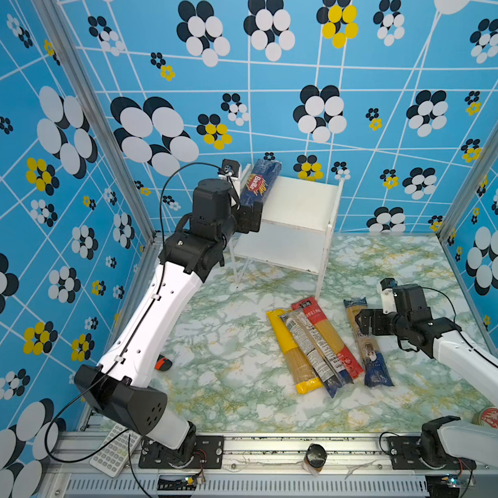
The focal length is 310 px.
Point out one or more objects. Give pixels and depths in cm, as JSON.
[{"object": "red spaghetti bag", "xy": [308, 306], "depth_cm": 97.8}, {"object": "white two-tier shelf", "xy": [294, 229], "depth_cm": 78.8}]
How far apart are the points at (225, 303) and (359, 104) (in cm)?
74.0
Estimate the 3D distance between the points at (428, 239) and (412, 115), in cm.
49.8
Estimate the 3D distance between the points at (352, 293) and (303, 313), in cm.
21.0
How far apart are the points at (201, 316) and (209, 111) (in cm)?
63.2
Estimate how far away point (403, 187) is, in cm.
109.9
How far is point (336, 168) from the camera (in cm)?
104.7
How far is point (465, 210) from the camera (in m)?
1.122
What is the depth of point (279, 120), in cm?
92.2
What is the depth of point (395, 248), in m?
1.181
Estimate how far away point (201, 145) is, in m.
0.978
